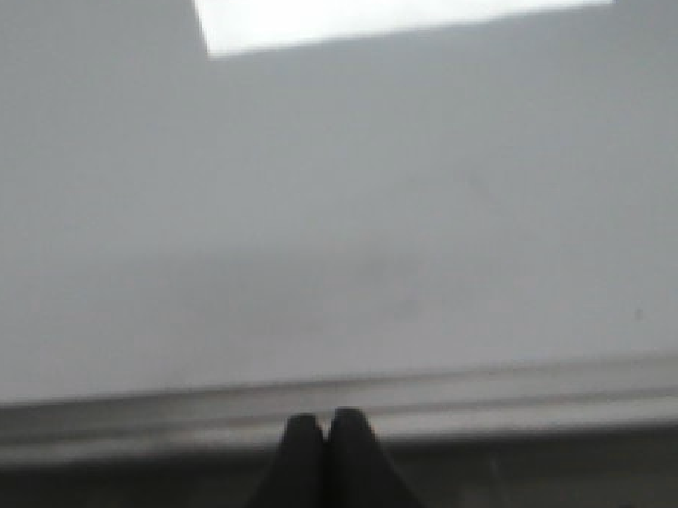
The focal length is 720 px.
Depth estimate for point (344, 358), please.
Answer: 196mm
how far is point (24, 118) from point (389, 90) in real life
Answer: 106mm
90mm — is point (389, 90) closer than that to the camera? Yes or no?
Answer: no
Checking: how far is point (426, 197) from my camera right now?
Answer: 199mm
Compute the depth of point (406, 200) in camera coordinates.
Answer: 200mm
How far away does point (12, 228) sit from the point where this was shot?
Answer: 208mm
